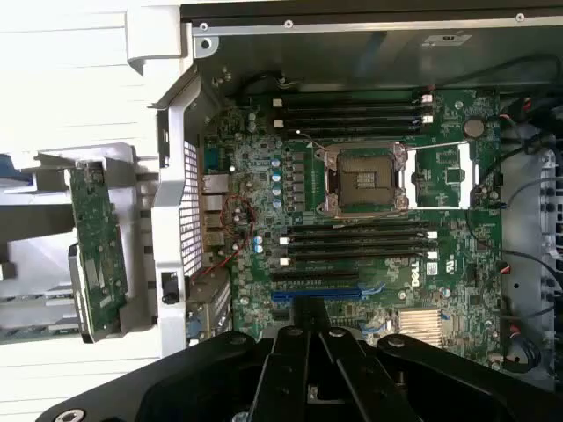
depth to the motherboard @ (458, 282)	36.3 centimetres
Distance (the ram @ (352, 122), the spot at (449, 134))	10.1 centimetres
distance from camera to the ram @ (352, 122)	35.7 centimetres
depth to the spot at (116, 127)	38.0 centimetres
which farther the spot at (84, 185) vs the spot at (303, 281)	The spot at (303, 281)
